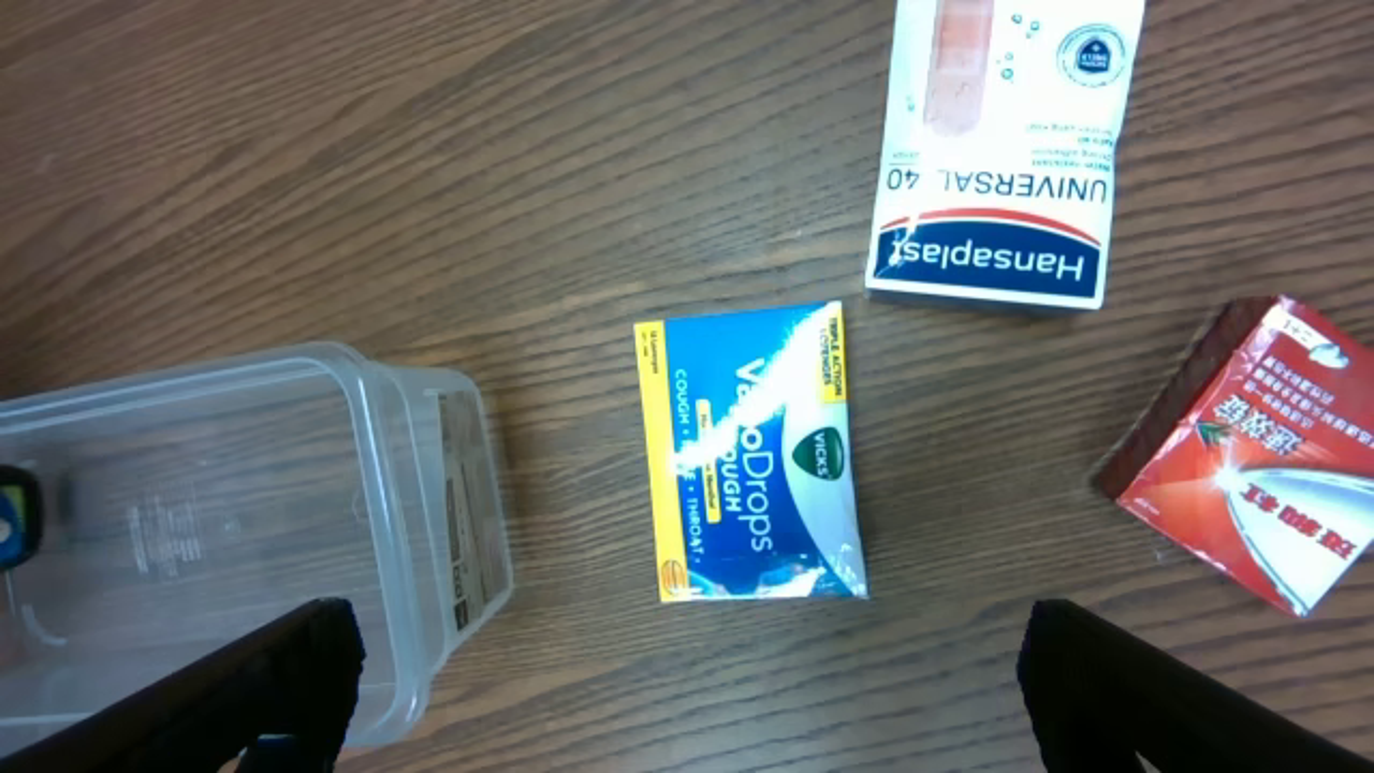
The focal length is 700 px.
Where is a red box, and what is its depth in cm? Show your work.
Position in the image: (1237, 469)
Edge pixels: (1198, 554), (1351, 342)
Apparent span = sqrt((1351 - 1198)^2 + (554 - 342)^2) = 261 px
Actual span: about 8.4 cm
Distance = focal length * actual span / apparent span = 700 * 8.4 / 261 = 22.5 cm
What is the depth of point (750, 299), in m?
0.295
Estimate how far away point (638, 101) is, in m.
0.302
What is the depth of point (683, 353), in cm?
27.0
